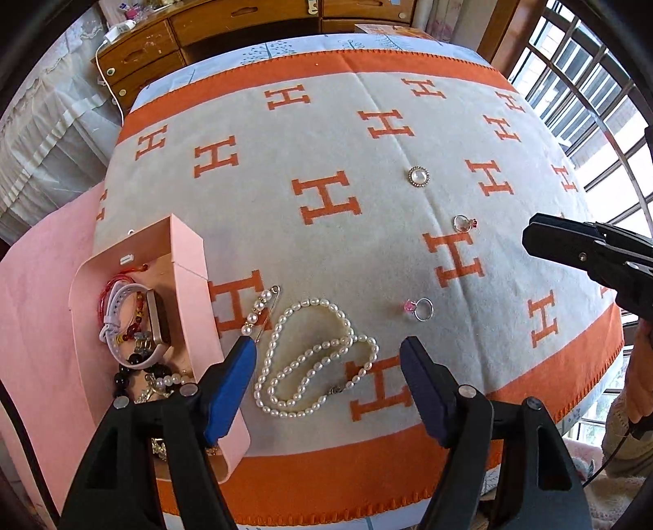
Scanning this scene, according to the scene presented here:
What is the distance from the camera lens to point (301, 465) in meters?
0.147

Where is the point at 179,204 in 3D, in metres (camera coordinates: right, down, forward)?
(-0.133, -0.066, 0.196)

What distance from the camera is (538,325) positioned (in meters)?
0.167

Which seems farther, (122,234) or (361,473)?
(122,234)

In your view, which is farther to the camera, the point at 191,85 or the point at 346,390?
the point at 191,85

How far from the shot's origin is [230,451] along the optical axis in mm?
117

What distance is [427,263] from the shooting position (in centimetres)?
18.1

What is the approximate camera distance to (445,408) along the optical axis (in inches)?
2.63

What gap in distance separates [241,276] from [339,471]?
167 millimetres

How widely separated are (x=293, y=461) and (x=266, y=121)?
306mm

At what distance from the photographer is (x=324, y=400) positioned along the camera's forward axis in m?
0.159

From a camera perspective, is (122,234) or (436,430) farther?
(122,234)

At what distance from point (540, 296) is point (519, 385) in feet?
0.282

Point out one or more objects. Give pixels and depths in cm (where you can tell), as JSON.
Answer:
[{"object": "pearl necklace", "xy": [314, 358]}, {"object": "box", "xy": [192, 294], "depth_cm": 14.8}]

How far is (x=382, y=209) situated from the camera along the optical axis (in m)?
0.192

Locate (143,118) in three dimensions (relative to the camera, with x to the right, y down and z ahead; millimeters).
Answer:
(-258, -227, 233)

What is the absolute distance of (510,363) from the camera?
0.529ft

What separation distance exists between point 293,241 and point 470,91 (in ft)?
1.097
